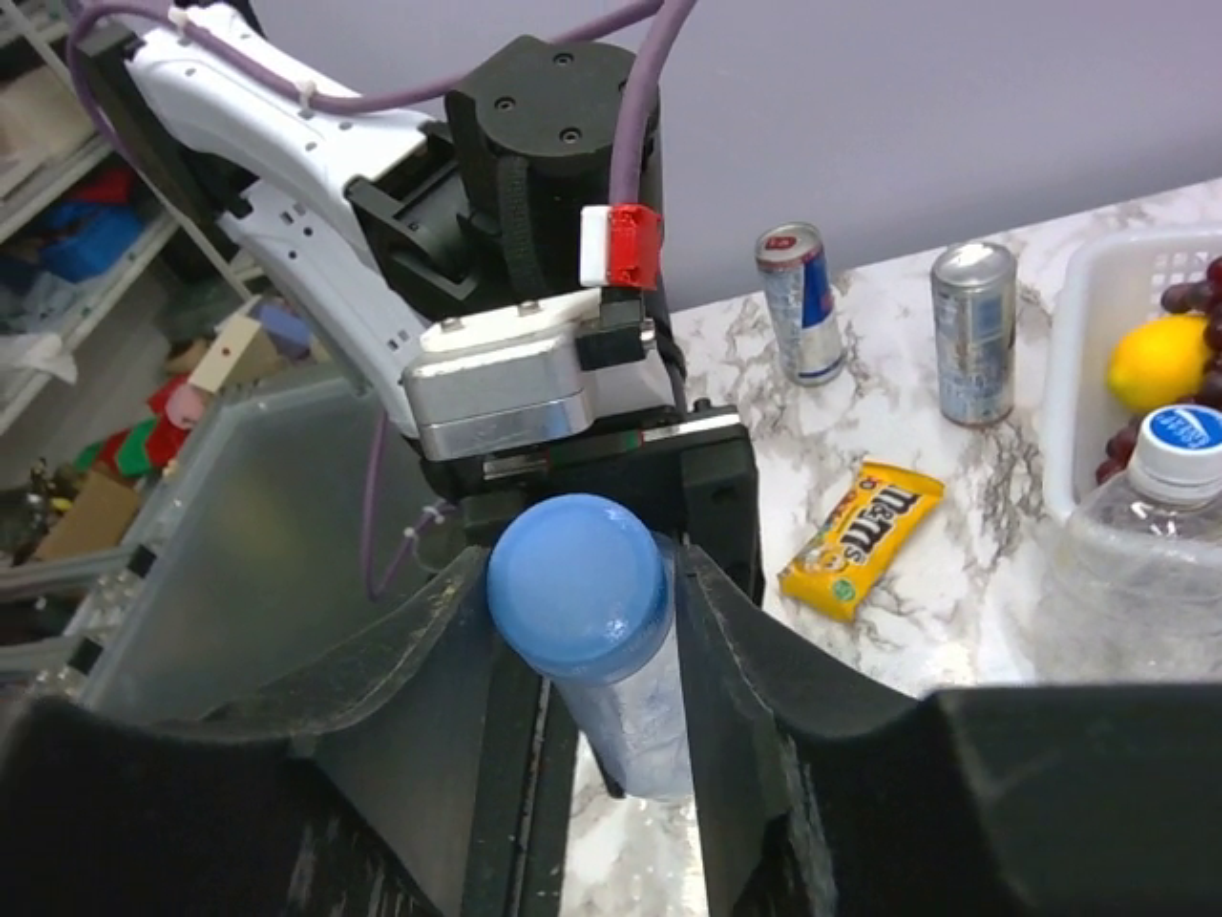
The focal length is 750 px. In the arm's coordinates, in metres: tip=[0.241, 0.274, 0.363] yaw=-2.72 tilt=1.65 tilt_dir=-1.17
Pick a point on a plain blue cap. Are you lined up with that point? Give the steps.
Plain blue cap: at (577, 583)
Going straight down, the gripper lands at: (585, 561)
Gap right in the picture: about 0.003 m
Gap up in the picture: about -0.013 m
Picture right, in the arm's axes = (cos(yaw), sin(yaw)) = (cos(-2.72), sin(-2.72)) = (-0.912, -0.409)
Picture up, in the arm's axes = (-sin(yaw), cos(yaw)) = (0.409, -0.912)
Move = gap right * picture right + gap up * picture up = 0.003 * (-0.912, -0.409) + (-0.013) * (0.409, -0.912) = (-0.008, 0.011) m
New position = tip + move = (0.241, 0.274) + (-0.008, 0.011) = (0.233, 0.285) m
Length of the move = sqrt((-0.008)^2 + 0.011^2) = 0.014 m
Lined up (within 0.02 m)? 0.014 < 0.02, so yes
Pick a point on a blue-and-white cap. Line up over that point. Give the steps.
Blue-and-white cap: at (1179, 432)
Going straight down, the gripper lands at: (585, 561)
Gap right in the picture: about 0.186 m
Gap up in the picture: about 0.113 m
Picture right, in the arm's axes = (cos(yaw), sin(yaw)) = (cos(-2.72), sin(-2.72)) = (-0.912, -0.409)
Picture up, in the arm's axes = (-sin(yaw), cos(yaw)) = (0.409, -0.912)
Move = gap right * picture right + gap up * picture up = 0.186 * (-0.912, -0.409) + 0.113 * (0.409, -0.912) = (-0.123, -0.179) m
New position = tip + move = (0.241, 0.274) + (-0.123, -0.179) = (0.118, 0.095) m
Length of the move = sqrt((-0.123)^2 + (-0.179)^2) = 0.217 m
Lined up to begin with (within 0.02 m)? 0.217 >= 0.02, so no
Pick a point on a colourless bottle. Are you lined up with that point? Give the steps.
Colourless bottle: at (1146, 554)
Going straight down, the gripper lands at: (585, 561)
Gap right in the picture: about 0.174 m
Gap up in the picture: about 0.093 m
Picture right, in the arm's axes = (cos(yaw), sin(yaw)) = (cos(-2.72), sin(-2.72)) = (-0.912, -0.409)
Picture up, in the arm's axes = (-sin(yaw), cos(yaw)) = (0.409, -0.912)
Move = gap right * picture right + gap up * picture up = 0.174 * (-0.912, -0.409) + 0.093 * (0.409, -0.912) = (-0.121, -0.156) m
New position = tip + move = (0.241, 0.274) + (-0.121, -0.156) = (0.120, 0.118) m
Length of the move = sqrt((-0.121)^2 + (-0.156)^2) = 0.197 m
Lined up (within 0.02 m)? 0.197 >= 0.02, so no
